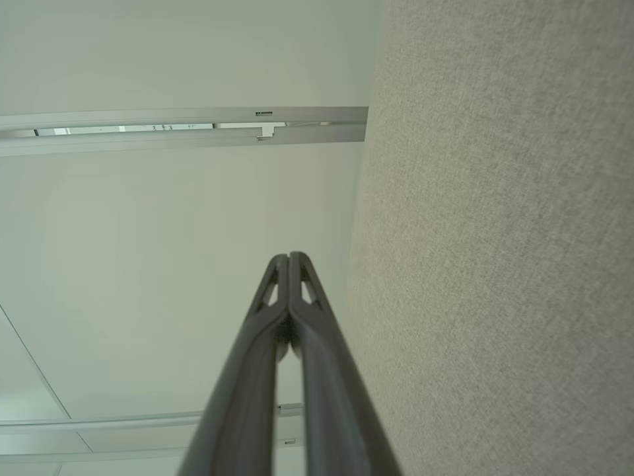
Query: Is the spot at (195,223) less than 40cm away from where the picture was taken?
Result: No.
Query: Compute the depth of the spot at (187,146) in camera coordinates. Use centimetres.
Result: 66.5cm.
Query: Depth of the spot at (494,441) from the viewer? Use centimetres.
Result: 19.6cm.
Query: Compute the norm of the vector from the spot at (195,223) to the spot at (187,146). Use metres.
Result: 0.184m.
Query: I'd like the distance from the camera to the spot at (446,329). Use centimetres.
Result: 23.5cm.
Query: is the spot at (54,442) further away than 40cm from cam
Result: Yes.
